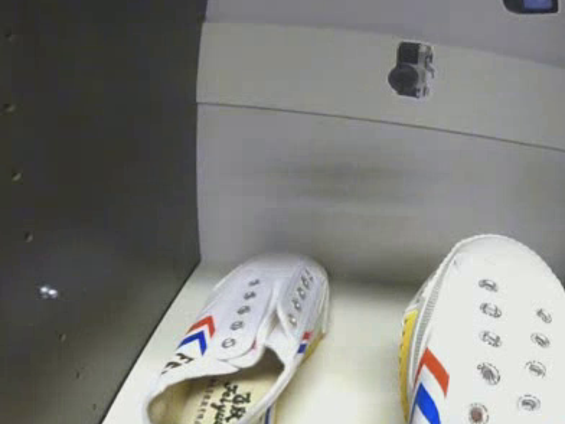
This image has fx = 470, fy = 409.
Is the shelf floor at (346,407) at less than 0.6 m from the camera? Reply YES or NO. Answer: YES.
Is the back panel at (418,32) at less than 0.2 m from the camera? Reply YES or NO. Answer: NO.
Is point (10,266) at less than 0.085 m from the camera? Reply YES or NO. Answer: NO.
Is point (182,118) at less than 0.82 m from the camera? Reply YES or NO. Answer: YES.
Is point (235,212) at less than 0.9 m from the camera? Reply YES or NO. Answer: YES.
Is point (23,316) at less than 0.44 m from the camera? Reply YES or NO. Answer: YES.
